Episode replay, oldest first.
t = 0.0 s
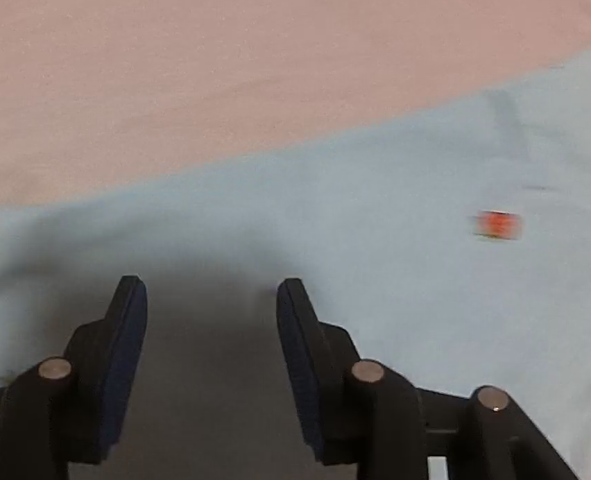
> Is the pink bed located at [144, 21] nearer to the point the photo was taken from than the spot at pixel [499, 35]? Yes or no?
Yes
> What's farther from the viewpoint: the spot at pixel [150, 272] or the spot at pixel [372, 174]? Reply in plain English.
The spot at pixel [372, 174] is further away.
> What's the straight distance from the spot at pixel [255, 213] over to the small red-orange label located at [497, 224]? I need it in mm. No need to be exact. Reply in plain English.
Straight line: 96 mm.
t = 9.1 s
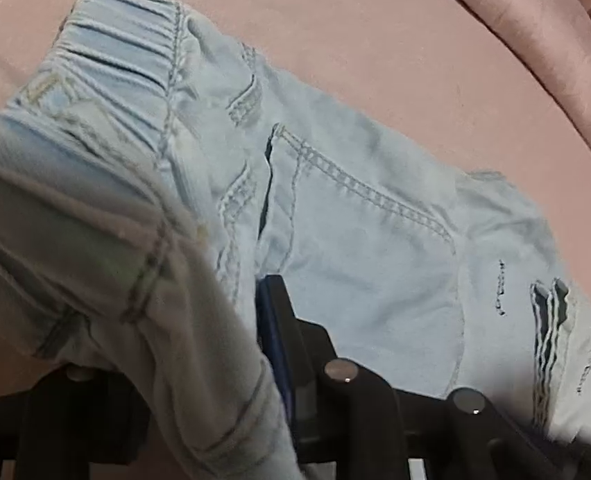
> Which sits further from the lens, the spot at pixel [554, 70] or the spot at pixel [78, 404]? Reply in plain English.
The more distant is the spot at pixel [554, 70].
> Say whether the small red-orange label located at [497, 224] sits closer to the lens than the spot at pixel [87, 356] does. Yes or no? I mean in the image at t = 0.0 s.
No
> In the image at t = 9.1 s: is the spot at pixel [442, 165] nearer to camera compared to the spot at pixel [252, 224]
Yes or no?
No
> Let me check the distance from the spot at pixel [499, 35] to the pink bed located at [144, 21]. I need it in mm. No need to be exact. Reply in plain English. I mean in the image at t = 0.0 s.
Straight line: 198 mm.
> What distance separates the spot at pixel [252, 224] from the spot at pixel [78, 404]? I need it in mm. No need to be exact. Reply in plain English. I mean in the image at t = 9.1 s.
About 85 mm.
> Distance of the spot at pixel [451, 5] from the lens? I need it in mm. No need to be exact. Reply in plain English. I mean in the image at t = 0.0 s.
209 mm or so.
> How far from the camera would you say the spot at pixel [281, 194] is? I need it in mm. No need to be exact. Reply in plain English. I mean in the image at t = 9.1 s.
Approximately 155 mm.
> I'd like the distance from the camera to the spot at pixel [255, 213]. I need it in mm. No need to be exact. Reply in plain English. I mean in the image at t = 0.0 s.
The spot at pixel [255, 213] sits about 130 mm away.
